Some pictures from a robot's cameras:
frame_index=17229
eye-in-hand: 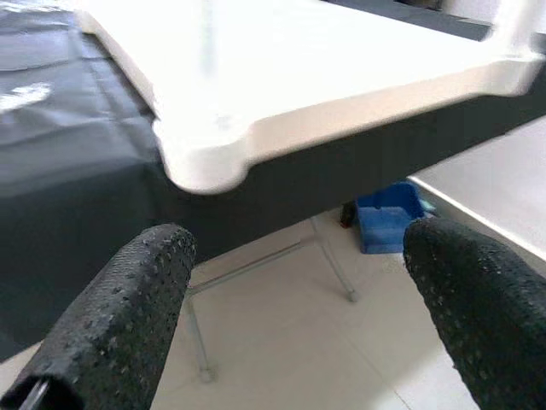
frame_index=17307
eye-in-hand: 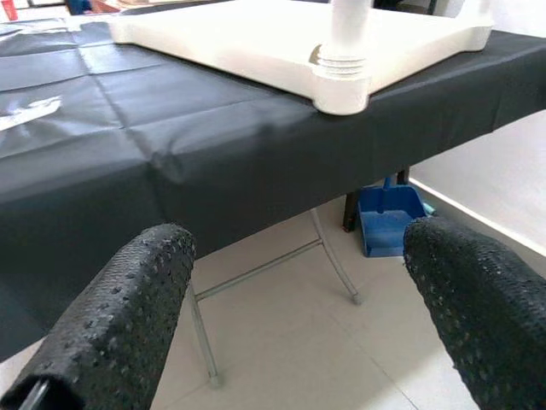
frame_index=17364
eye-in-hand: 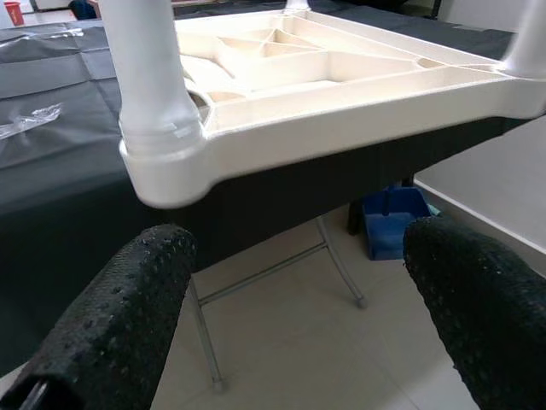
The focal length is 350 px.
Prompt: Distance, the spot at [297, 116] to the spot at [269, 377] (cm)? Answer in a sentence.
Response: The Euclidean distance from the spot at [297, 116] to the spot at [269, 377] measures 76.4 cm.

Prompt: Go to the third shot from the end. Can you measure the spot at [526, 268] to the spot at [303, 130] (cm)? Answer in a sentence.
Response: The 3D distance between the spot at [526, 268] and the spot at [303, 130] comes to 22.0 cm.

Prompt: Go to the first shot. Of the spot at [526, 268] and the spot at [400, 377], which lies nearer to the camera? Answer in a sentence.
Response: Between the spot at [400, 377] and the spot at [526, 268], the nearer to the camera turns out to be the spot at [526, 268].

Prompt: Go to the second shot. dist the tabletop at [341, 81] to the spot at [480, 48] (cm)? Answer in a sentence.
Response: The direct distance between the tabletop at [341, 81] and the spot at [480, 48] works out to 31.1 cm.

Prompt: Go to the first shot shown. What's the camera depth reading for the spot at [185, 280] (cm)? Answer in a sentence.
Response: From the lens, the spot at [185, 280] is about 9.3 cm away.

